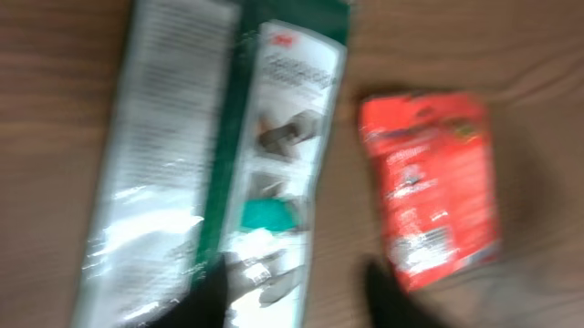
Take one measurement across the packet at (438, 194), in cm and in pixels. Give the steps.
Physical span ~ 14.4 cm
Opposite edges: (416, 95), (455, 270)
Apparent span = sqrt((455 - 416)**2 + (270 - 95)**2) = 179 px
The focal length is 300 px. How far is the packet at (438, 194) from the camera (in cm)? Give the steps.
Depth = focal length * physical span / apparent span = 300 * 14.4 / 179 = 24.1 cm
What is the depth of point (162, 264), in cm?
18.5
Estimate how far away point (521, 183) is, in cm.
29.7
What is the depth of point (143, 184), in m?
0.177
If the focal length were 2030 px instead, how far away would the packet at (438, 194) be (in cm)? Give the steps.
Depth = focal length * physical span / apparent span = 2030 * 14.4 / 179 = 163.3 cm
